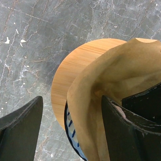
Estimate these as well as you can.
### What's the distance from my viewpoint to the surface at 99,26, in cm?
I'd say 24.8cm.

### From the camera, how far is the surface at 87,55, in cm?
I'd estimate 14.7cm.

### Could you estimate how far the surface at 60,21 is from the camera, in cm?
23.8cm or so.

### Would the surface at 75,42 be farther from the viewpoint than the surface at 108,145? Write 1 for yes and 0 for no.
1

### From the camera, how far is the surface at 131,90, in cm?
Looks like 14.0cm.

